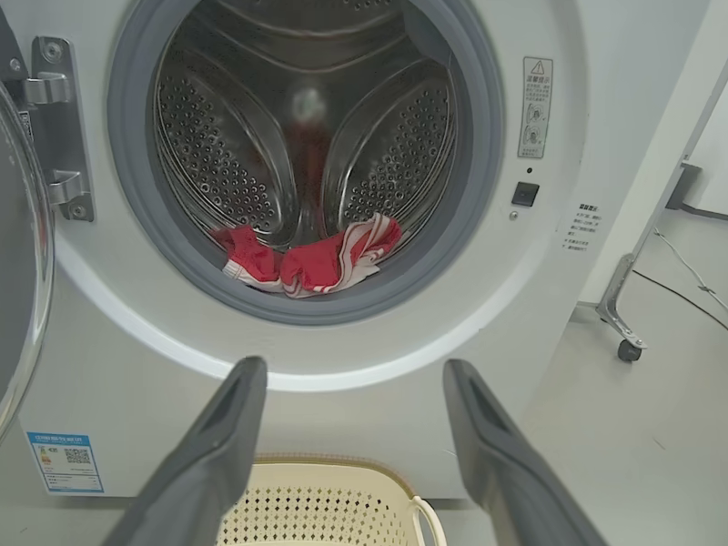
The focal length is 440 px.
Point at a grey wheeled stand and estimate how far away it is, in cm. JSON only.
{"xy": [631, 346], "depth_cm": 110.6}
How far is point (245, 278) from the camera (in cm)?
44.0
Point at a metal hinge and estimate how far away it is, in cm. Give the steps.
Location: (53, 116)
Endpoints: (40, 36), (68, 219)
Span in the image = sqrt((68 - 40)^2 + (219 - 36)^2) = 185 px
Real span ≈ 13.7 cm
Depth = focal length * real span / span in the image = 440 * 13.7 / 185 = 32.6 cm
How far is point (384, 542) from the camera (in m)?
0.508
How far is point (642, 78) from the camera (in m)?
0.344
